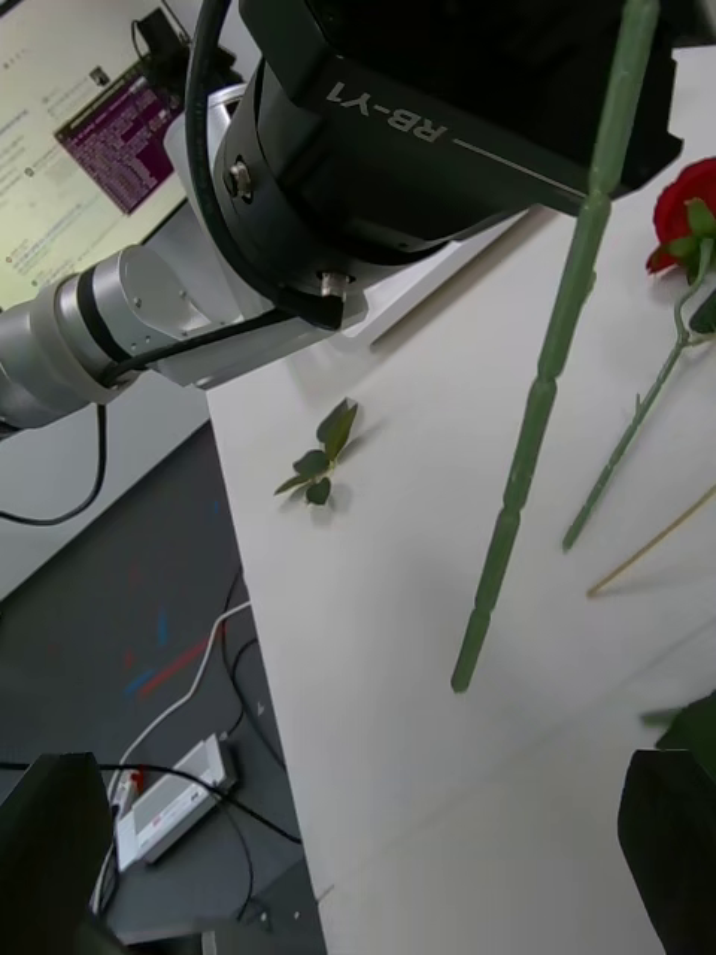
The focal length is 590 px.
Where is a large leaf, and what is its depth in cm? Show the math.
Position in the image: (336, 439)
Edges: (328, 455), (354, 404)
Span in the image = sqrt((354 - 328)^2 + (455 - 404)^2) = 57 px
Real span ≈ 5.7 cm
Distance from the camera = focal length * real span / span in the image = 590 * 5.7 / 57 = 59.0 cm
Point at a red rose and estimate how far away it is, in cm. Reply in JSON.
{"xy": [670, 217], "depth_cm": 43.1}
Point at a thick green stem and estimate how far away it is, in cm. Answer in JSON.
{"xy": [634, 41], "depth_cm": 11.0}
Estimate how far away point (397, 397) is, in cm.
59.4
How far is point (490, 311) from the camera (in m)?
0.588
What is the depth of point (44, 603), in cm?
260.1
